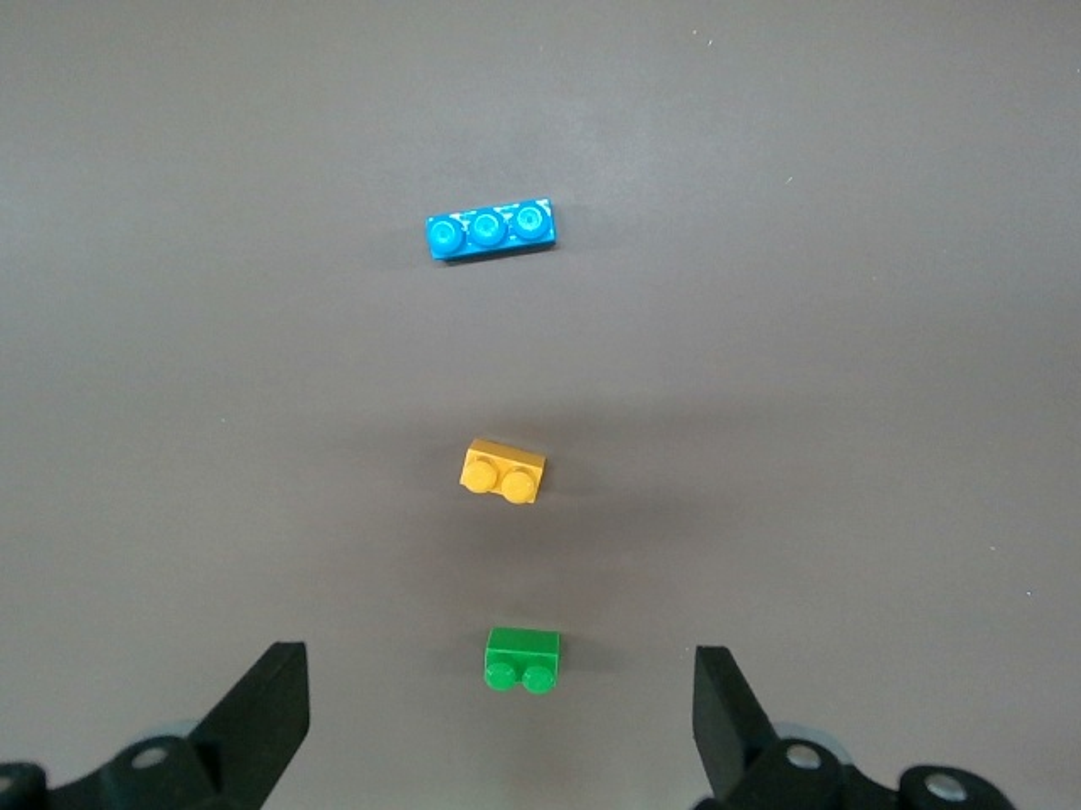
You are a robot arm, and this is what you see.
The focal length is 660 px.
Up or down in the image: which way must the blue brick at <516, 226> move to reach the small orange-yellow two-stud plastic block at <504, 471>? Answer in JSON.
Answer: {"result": "down"}
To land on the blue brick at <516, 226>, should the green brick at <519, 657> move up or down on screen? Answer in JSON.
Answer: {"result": "up"}
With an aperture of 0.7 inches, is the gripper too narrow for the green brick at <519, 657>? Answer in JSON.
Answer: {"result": true}
